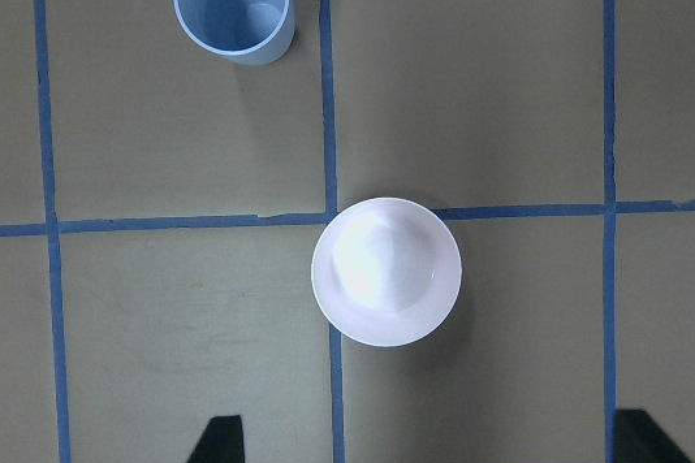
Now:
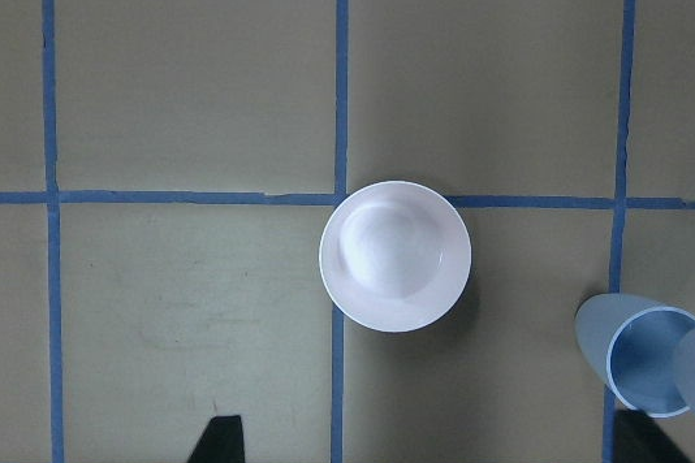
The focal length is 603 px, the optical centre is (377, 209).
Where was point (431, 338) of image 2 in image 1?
[429, 350]
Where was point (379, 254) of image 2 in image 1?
[372, 269]
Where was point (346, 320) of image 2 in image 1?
[343, 337]
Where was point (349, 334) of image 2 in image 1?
[346, 350]
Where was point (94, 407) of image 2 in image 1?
[100, 432]
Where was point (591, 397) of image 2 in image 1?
[592, 403]
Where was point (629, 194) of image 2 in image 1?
[618, 199]
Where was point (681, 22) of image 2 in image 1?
[661, 26]
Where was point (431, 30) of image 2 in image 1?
[413, 47]
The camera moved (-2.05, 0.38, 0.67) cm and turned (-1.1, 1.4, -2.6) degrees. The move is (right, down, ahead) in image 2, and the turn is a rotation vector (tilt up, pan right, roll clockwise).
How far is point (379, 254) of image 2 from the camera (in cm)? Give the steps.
Same point in image 1: (372, 269)
Lens distortion: small
With the camera's turn undone = (372, 269) rotated by (1.1, -1.4, 2.6) degrees = (355, 257)
Shift in x = 355 - 379 = -24 px
Pixels from centre = 355 - 377 = -22 px
Depth = (focal length * move right - pixels from centre * move ahead) / shift = (603 * (-2.05) - (-22) * 0.67) / (-24) = (-1236.15 - (-14.74)) / (-24) = -1221.41 / (-24) = 50.9 cm
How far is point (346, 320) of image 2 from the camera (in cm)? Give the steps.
Same point in image 1: (343, 337)
Lens distortion: small
With the camera's turn undone = (343, 337) rotated by (1.1, -1.4, 2.6) degrees = (323, 323)
Shift in x = 323 - 346 = -23 px
Pixels from centre = 323 - 377 = -54 px
Depth = (focal length * move right - pixels from centre * move ahead) / shift = (603 * (-2.05) - (-54) * 0.67) / (-23) = (-1236.15 - (-36.18)) / (-23) = -1199.97 / (-23) = 52.2 cm
